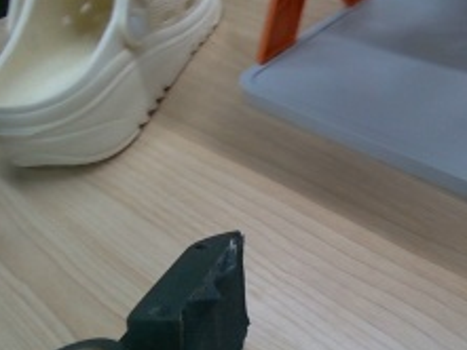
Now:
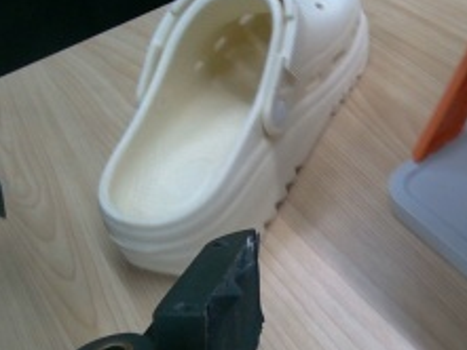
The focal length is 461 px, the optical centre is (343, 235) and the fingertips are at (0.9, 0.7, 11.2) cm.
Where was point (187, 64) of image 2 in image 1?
[51, 15]
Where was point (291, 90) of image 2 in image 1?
[144, 12]
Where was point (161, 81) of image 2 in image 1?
[28, 16]
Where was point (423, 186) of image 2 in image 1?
[270, 80]
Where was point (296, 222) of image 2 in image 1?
[167, 122]
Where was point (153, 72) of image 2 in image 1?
[20, 9]
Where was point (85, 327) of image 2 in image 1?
out of view
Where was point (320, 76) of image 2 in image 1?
[174, 16]
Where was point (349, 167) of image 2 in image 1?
[210, 83]
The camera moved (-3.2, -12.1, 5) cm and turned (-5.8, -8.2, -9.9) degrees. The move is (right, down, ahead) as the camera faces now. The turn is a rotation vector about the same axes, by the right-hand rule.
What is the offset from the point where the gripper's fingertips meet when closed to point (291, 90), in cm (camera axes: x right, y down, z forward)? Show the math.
Match in image 1: (144, 12)
Lens distortion: small
Without the rotation = (144, 12) rotated by (5.8, 8.2, 9.9) degrees = (254, -63)
Parallax in y = -63 - 90 = -153 px
Pixels from centre = -63 - 235 = -298 px
Depth = (focal length * move down - pixels from centre * move ahead) / parallax = (461 * (-12.1) - (-298) * 5) / (-153) = (-5578.1 - (-1490)) / (-153) = -4088.1 / (-153) = 26.7 cm
Right of the camera = (x - centre x) * depth / focal length = (291 - 343) * 26.7 / 461 = -3.0 cm
Down from the camera = (y - centre y) * depth / focal length = (90 - 235) * 26.7 / 461 = -8.4 cm
Offset = (right, down, depth) - fingertips = (-3.0, -8.4, 26.7) - (0.9, 0.7, 11.2) = (-3.9, -9.1, 15.5) cm
Between the fingers? no
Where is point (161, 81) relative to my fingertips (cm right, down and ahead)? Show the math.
Match in image 1: (28, 16)
Lens distortion: small
Without the rotation = (28, 16) rotated by (5.8, 8.2, 9.9) degrees = (145, -70)
Parallax in y = -70 - 81 = -151 px
Pixels from centre = -70 - 235 = -305 px
Depth = (focal length * move down - pixels from centre * move ahead) / parallax = (461 * (-12.1) - (-305) * 5) / (-151) = (-5578.1 - (-1525)) / (-151) = -4053.1 / (-151) = 26.8 cm
Right of the camera = (x - centre x) * depth / focal length = (161 - 343) * 26.8 / 461 = -10.6 cm
Down from the camera = (y - centre y) * depth / focal length = (81 - 235) * 26.8 / 461 = -9.0 cm
Offset = (right, down, depth) - fingertips = (-10.6, -9.0, 26.8) - (0.9, 0.7, 11.2) = (-11.5, -9.7, 15.6) cm
Between the fingers? no
